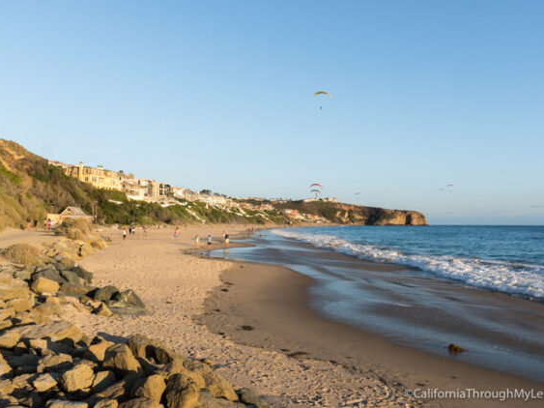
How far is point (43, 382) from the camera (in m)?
4.871
